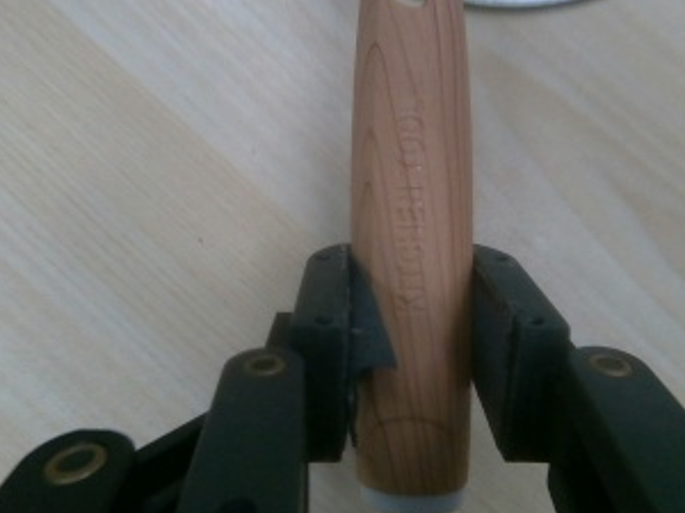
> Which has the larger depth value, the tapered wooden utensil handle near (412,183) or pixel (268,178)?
pixel (268,178)
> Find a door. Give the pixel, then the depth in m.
I can't see the door here.
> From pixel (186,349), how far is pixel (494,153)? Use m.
0.096 m
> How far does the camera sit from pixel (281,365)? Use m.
0.073 m
